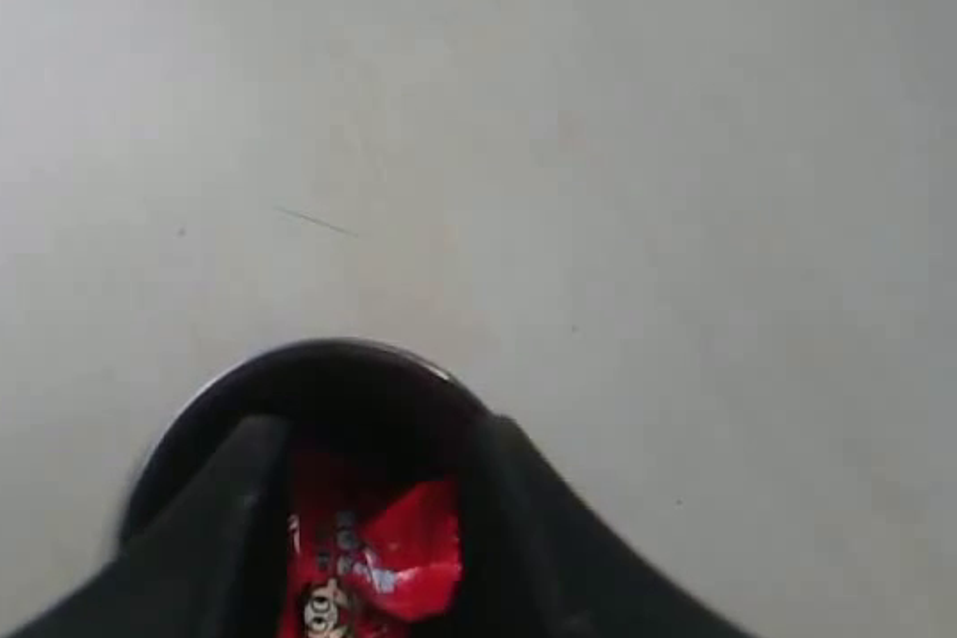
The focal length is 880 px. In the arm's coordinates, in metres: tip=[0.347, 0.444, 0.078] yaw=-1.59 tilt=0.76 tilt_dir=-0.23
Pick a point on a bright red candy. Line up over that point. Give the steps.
Bright red candy: pixel (373, 544)
Spot straight below the gripper: (330, 503)
Offset right in the picture ≈ 0.008 m
Offset up in the picture ≈ -0.007 m
Picture right, in the arm's axes = (cos(yaw), sin(yaw)) = (cos(-1.59), sin(-1.59)) = (-0.019, -1.000)
Picture up, in the arm's axes = (-sin(yaw), cos(yaw)) = (1.000, -0.019)
Move = offset right × picture right + offset up × picture up = 0.008 × (-0.019, -1.000) + (-0.007) × (1.000, -0.019) = (-0.007, -0.008) m
Target = tip + move = (0.347, 0.444) + (-0.007, -0.008) = (0.340, 0.436) m
Distance to move = √((-0.007)² + (-0.008)²) = 0.011 m
Already lined up (within 0.02 m)? 0.011 < 0.02, so yes
